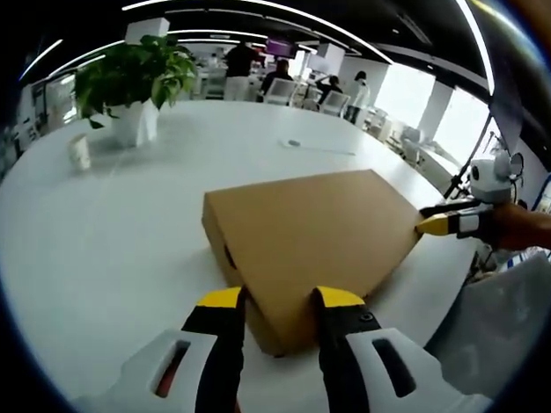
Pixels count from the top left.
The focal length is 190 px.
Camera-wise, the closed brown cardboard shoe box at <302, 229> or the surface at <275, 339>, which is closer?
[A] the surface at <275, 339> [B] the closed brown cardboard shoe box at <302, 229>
A
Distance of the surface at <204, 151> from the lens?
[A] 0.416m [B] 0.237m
A
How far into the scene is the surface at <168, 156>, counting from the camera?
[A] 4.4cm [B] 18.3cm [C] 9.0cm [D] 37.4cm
D
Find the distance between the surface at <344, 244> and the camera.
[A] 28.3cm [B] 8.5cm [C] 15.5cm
C
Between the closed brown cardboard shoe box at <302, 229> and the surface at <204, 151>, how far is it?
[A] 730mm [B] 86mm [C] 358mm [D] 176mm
C
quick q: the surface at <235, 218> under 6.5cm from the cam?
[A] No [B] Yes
A
